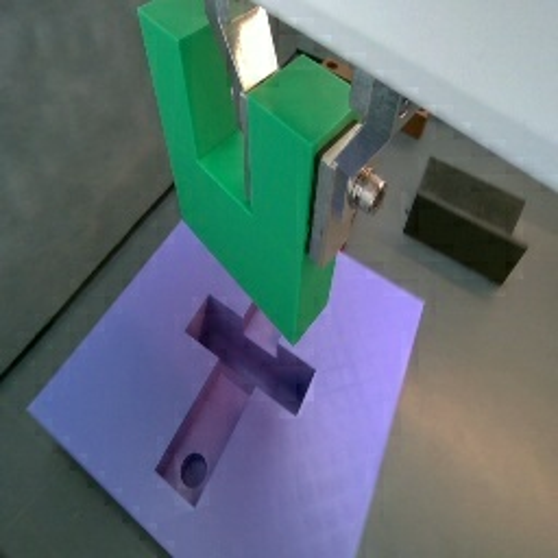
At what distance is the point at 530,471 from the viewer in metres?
0.293

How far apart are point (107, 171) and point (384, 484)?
364 millimetres

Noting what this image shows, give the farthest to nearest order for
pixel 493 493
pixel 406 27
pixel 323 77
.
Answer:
1. pixel 493 493
2. pixel 323 77
3. pixel 406 27

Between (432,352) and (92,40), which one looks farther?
(92,40)

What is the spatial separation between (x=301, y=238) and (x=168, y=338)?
0.175m

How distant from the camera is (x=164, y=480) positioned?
24.2cm

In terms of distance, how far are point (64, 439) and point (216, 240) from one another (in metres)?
0.153

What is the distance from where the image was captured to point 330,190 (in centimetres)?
11.3

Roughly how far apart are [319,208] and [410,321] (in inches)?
8.13

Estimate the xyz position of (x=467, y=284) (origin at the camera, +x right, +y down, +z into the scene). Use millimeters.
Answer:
(224, 3, 389)

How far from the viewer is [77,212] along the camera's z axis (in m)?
0.352

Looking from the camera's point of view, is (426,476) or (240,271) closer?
(240,271)

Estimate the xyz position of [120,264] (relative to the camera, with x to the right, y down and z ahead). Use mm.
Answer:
(-167, -14, 374)

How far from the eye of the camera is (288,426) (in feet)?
0.808

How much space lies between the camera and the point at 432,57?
6.5 centimetres

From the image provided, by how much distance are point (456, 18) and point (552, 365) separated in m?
0.393

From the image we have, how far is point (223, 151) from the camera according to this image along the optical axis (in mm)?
174

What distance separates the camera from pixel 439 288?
384mm

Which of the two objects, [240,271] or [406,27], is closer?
[406,27]

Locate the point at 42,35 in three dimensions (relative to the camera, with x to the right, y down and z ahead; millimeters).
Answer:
(-229, -184, 337)

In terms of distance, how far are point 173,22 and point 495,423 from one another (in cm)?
35.0

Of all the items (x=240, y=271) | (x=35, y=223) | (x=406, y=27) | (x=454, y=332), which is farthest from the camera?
(x=454, y=332)

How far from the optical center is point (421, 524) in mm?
269
